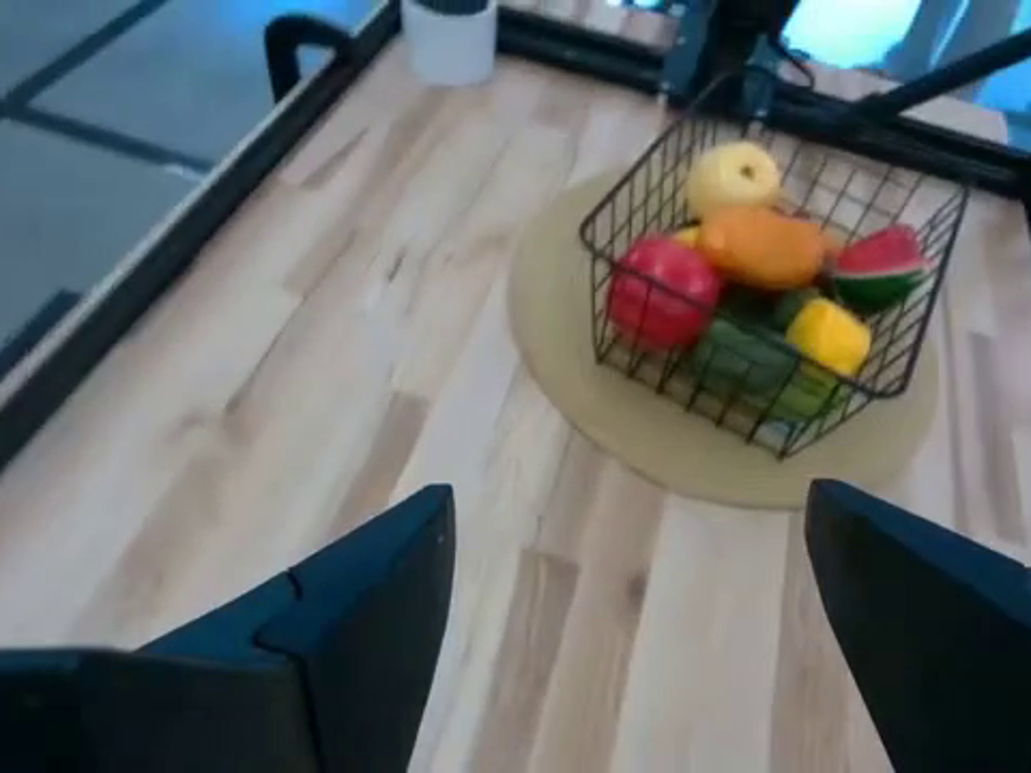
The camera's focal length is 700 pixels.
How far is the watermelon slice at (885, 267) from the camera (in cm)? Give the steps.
Actual size: about 6.4 cm
Edge pixels: (838, 291), (920, 250)
Apparent size = sqrt((920 - 838)^2 + (291 - 250)^2) = 92 px
Distance from the camera = focal length * actual size / apparent size = 700 * 6.4 / 92 = 48.7 cm
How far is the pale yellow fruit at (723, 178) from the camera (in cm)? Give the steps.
Actual size: about 7.5 cm
Edge pixels: (686, 186), (779, 168)
Apparent size = sqrt((779 - 686)^2 + (186 - 168)^2) = 95 px
Distance from the camera = focal length * actual size / apparent size = 700 * 7.5 / 95 = 55.3 cm
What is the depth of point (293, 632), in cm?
6.2
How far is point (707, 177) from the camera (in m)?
0.552
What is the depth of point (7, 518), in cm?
41.2
